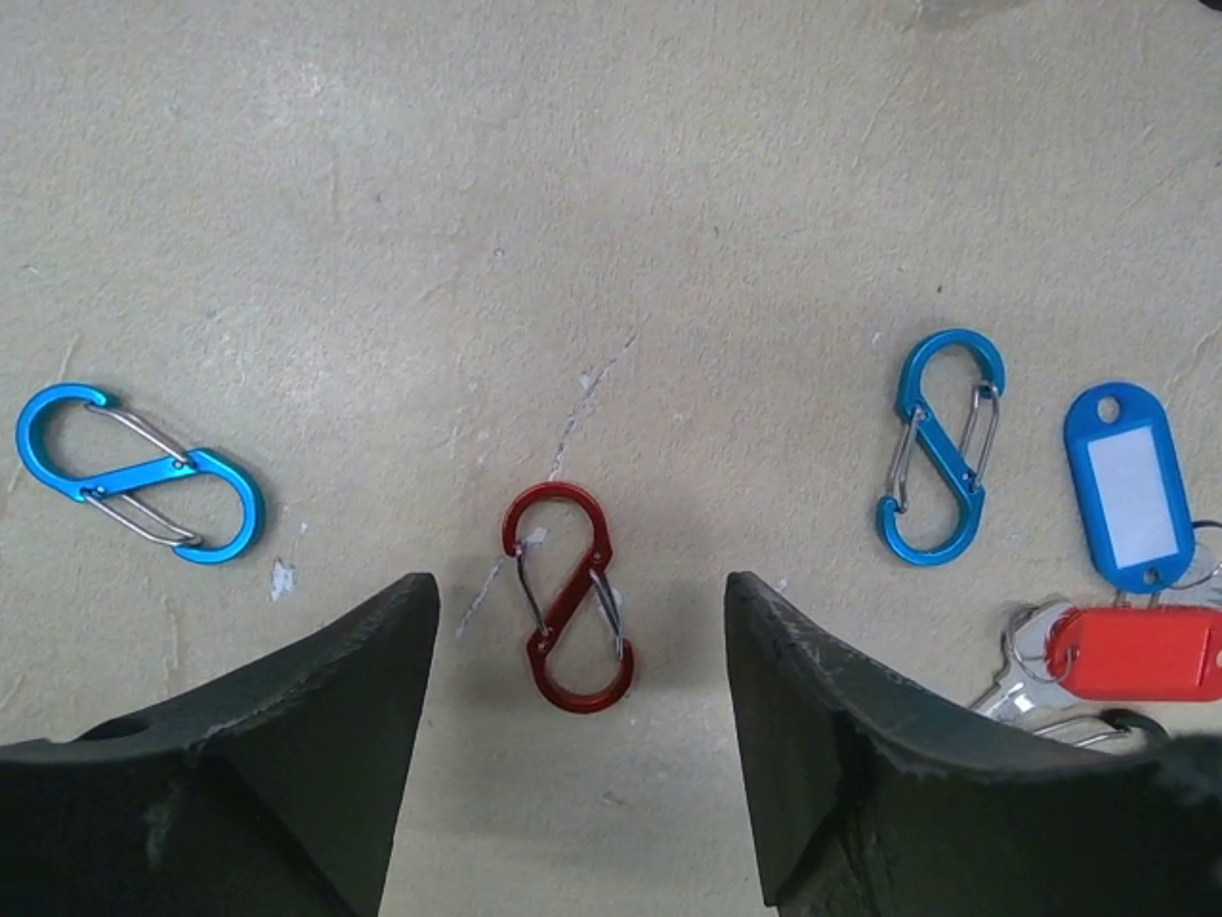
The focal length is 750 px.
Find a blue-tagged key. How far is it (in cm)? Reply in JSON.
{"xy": [1117, 430], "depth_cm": 16.4}
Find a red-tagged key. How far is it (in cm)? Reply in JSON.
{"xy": [1110, 654], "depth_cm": 16.8}
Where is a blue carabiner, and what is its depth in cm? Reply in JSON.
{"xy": [923, 428], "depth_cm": 16.0}
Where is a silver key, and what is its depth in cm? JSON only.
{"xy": [1024, 688], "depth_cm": 17.1}
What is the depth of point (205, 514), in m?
0.157
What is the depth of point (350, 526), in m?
0.159
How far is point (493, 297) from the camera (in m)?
0.157
